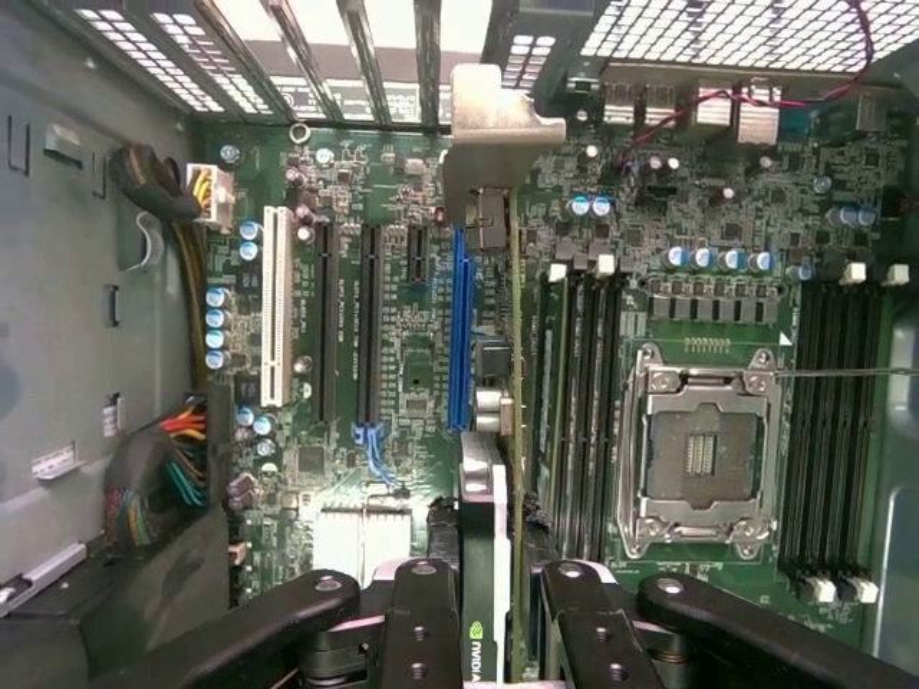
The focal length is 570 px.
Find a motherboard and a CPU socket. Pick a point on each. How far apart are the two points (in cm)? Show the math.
Motherboard: at (691, 266), depth ≈ 26.1 cm
CPU socket: at (700, 437), depth ≈ 26.7 cm
Offset in the image plane ≈ 8.0 cm
Depth offset = 26.7 − 26.1 = 0.6 cm
Distance = √(offset in the image plane² + depth offset²) = √(8.0² + 0.6²) = 8.0 cm
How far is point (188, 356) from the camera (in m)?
0.255
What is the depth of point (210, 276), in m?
0.255
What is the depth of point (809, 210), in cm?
26.3
